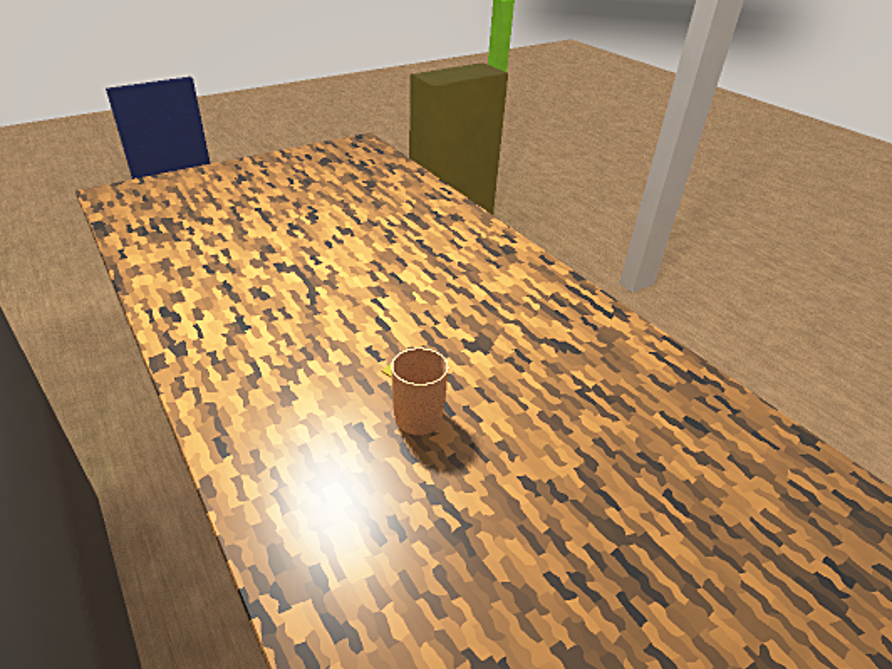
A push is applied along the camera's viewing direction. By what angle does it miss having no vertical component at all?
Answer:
38 degrees
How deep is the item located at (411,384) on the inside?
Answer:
85 mm
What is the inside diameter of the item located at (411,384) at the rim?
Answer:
66 mm
